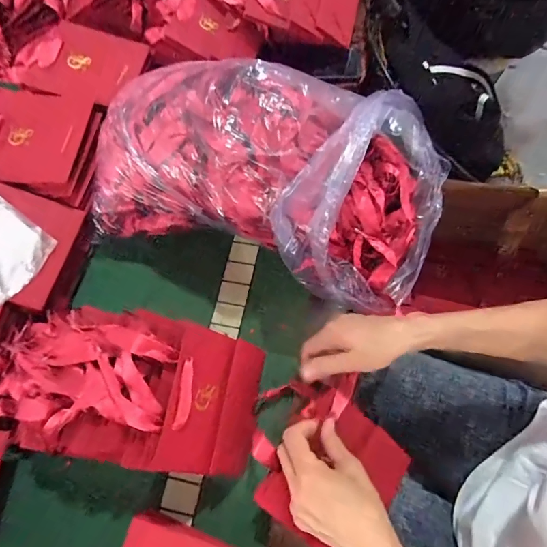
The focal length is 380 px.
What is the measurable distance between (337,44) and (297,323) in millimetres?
480

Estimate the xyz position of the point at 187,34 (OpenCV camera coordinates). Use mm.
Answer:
(-134, -374, 602)

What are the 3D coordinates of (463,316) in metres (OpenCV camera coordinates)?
(0.193, 0.043, 0.391)

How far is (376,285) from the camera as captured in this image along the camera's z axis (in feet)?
1.582

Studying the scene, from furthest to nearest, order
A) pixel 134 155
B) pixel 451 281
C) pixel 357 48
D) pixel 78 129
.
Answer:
pixel 451 281
pixel 357 48
pixel 78 129
pixel 134 155

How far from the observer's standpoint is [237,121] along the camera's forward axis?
1.356 ft

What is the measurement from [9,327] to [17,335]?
0.014 m

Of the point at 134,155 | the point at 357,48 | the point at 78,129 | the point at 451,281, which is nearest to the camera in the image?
the point at 134,155

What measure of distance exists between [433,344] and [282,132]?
0.883ft

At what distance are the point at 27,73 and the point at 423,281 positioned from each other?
84.3 cm

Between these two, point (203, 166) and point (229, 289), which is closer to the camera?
point (203, 166)

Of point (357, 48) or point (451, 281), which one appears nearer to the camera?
point (357, 48)

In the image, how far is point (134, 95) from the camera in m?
0.481

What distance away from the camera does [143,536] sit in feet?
1.246

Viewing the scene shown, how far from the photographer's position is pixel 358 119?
0.411 metres

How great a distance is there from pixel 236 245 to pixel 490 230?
1.810 feet

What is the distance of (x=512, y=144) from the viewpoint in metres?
1.184

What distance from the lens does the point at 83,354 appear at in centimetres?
39.5

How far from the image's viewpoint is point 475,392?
529 millimetres

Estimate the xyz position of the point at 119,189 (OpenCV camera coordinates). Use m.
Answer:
(-0.197, -0.106, 0.490)

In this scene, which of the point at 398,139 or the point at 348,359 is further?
the point at 398,139

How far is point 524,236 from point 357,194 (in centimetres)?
50.8

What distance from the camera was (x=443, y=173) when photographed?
0.521 m
